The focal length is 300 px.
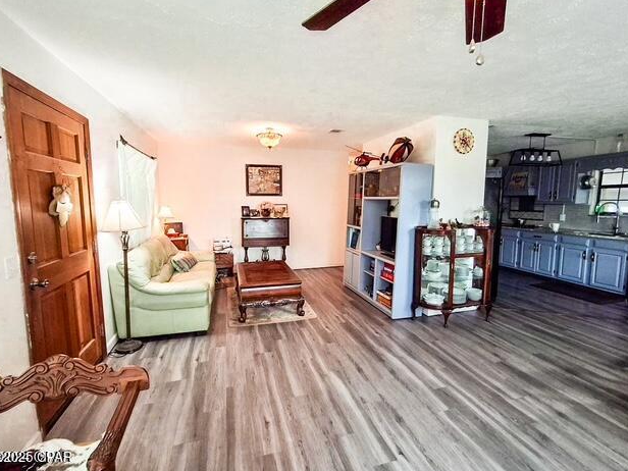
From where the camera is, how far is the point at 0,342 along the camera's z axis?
1.54m

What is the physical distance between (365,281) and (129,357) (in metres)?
3.12

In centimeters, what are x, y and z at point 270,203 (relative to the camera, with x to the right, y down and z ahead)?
(-86, -64, 599)

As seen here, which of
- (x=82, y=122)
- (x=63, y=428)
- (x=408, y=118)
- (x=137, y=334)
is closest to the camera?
(x=63, y=428)

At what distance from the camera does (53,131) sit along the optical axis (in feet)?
6.82

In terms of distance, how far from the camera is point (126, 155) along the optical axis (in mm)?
3450

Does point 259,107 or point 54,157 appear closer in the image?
point 54,157

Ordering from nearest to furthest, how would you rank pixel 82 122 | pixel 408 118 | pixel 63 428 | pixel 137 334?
1. pixel 63 428
2. pixel 82 122
3. pixel 137 334
4. pixel 408 118

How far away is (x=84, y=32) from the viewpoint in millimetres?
1813

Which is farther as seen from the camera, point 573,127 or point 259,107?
point 573,127

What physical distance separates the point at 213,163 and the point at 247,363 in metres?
4.12

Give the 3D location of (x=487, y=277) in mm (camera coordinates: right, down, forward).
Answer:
(2131, 519, 3707)

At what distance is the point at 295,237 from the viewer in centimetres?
627

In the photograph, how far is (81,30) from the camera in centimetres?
179

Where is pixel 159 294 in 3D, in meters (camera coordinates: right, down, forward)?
(-1.56, 0.59, 3.05)

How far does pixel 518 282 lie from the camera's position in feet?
17.8

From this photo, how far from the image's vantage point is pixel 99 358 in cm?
272

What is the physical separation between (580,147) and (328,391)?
242 inches

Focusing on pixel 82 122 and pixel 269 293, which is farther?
pixel 269 293

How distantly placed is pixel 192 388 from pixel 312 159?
15.7ft

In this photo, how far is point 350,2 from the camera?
3.61 ft

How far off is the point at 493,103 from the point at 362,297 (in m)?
2.92

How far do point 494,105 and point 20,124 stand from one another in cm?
388
